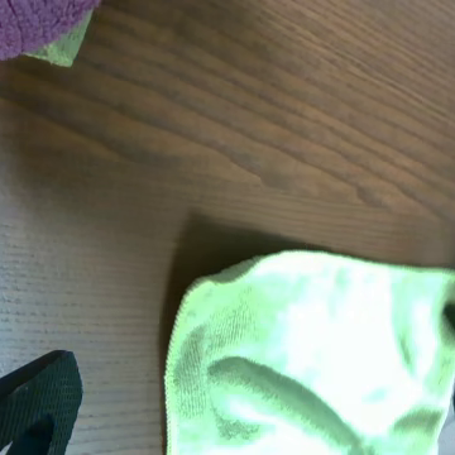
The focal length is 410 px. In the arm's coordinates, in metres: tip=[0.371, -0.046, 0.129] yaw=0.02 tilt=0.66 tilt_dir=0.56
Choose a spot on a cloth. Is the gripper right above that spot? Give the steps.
Cloth: at (312, 354)
Going straight down, the gripper lands at: (110, 261)
Offset right in the image ≈ 0.133 m
Offset up in the image ≈ -0.083 m
Image right, in the arm's axes = (cos(yaw), sin(yaw)) = (cos(0.02), sin(0.02)) = (1.000, 0.020)
Image up, in the arm's axes = (-sin(yaw), cos(yaw)) = (-0.020, 1.000)
Move = offset right × image right + offset up × image up = 0.133 × (1.000, 0.020) + (-0.083) × (-0.020, 1.000) = (0.135, -0.080) m
Target = tip + move = (0.371, -0.046) + (0.135, -0.080) = (0.506, -0.126) m
Distance to move = √(0.135² + (-0.080)²) = 0.157 m
Lined up (within 0.02 m)? 0.157 ≥ 0.02, so no
